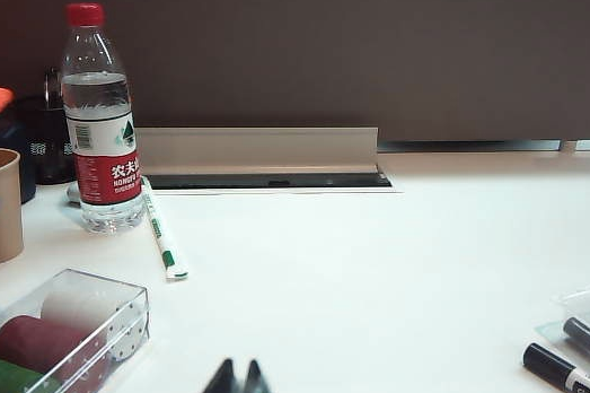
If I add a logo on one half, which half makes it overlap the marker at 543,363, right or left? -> right
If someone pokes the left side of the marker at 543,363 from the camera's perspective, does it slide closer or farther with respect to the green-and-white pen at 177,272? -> farther
